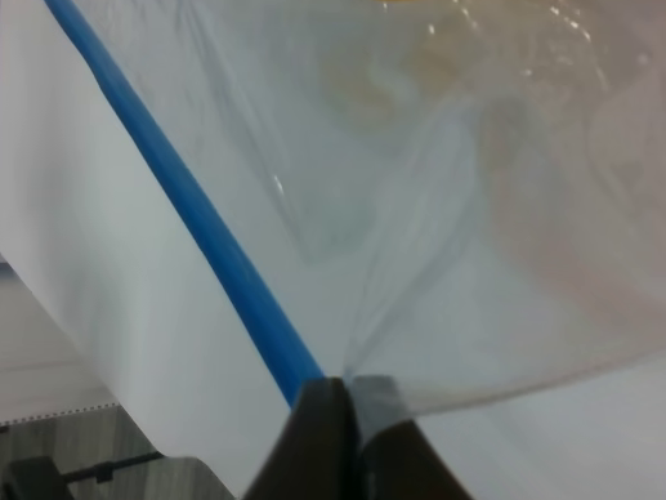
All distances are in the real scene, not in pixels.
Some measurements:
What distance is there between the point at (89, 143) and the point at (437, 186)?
292 millimetres

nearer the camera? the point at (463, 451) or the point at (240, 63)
the point at (463, 451)

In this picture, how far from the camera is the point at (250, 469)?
361 millimetres

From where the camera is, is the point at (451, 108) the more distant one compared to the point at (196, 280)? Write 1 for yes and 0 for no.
0

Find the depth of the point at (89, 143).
486 millimetres

